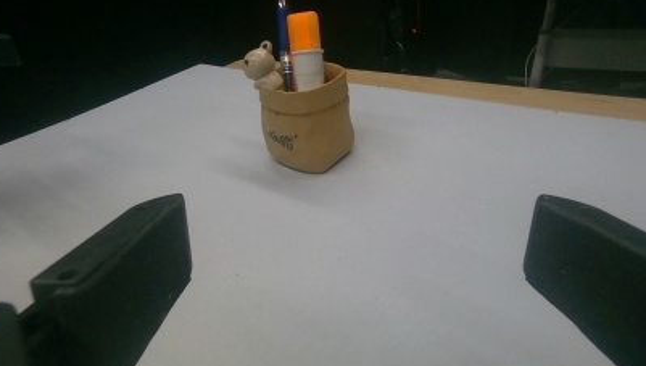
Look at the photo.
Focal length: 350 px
Q: What's the spatial distance between the point at (x=393, y=107) and the point at (x=637, y=39)? Measure in inches. Answer in JSON.
A: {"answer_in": 57.1}
Q: How far away does the point at (x=24, y=176) sit from the point where this was shot? Measure in inches. Answer in JSON.
A: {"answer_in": 15.1}
Q: Who is nearer to the camera, the point at (x=108, y=220) or the point at (x=492, y=331)? Answer in JSON.
A: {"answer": "point at (x=492, y=331)"}
Q: In this image, is the point at (x=393, y=107) over 10 inches away from the camera? Answer in JSON.
A: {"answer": true}
Q: Please estimate how far the point at (x=24, y=176) lies from the point at (x=285, y=128). Measure in inches. Answer in JSON.
A: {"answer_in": 12.5}
Q: Would the point at (x=285, y=128) be more than 30 inches from the camera in this shot? Answer in JSON.
A: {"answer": false}
Q: Which is the more distant of the point at (x=390, y=37) and the point at (x=637, y=39)? Answer in JSON.
A: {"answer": "point at (x=390, y=37)"}
